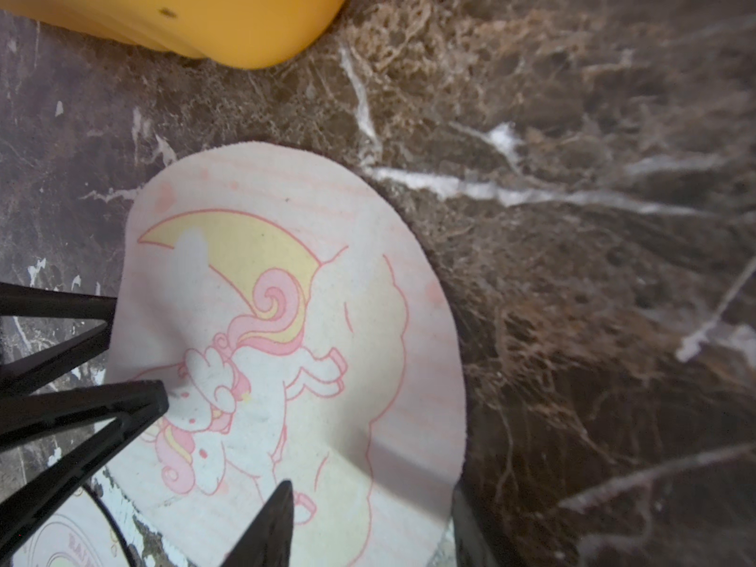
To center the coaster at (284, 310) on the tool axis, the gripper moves 3.8 centimetres to the left and 2.5 centimetres up.
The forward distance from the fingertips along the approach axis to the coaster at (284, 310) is 4.2 centimetres.
